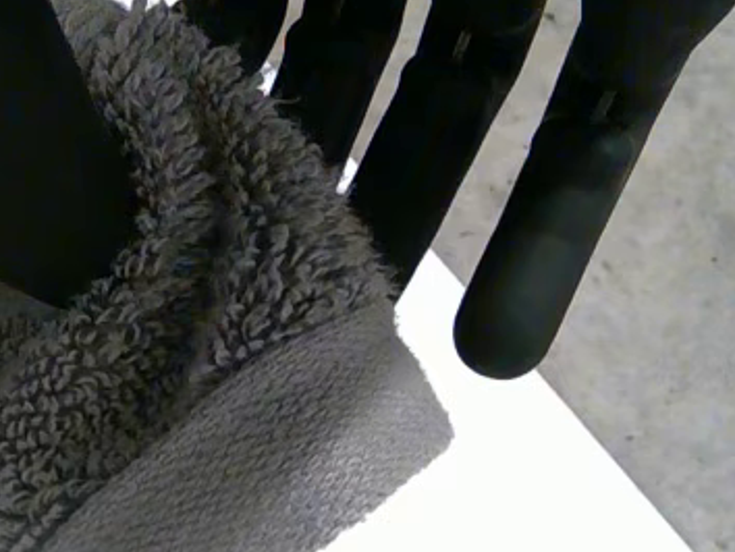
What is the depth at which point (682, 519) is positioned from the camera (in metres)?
0.61

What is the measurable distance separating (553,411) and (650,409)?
0.08 meters

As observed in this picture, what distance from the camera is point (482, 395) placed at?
490 mm

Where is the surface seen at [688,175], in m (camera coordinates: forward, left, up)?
(0.584, -0.210, 0.065)

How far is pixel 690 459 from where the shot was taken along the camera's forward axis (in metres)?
0.60

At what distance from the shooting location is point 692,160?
583mm

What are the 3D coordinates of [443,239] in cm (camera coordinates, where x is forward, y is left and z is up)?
(64.3, -5.5, 2.7)

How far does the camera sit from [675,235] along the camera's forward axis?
1.939 feet

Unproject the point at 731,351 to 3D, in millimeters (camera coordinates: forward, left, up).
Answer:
(587, -243, -53)

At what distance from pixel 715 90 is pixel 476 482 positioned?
336 mm

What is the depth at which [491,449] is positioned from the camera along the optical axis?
427 mm

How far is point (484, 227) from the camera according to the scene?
63.1 centimetres

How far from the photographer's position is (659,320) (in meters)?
0.60

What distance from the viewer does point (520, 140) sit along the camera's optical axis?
0.61 m

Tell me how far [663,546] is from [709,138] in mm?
267
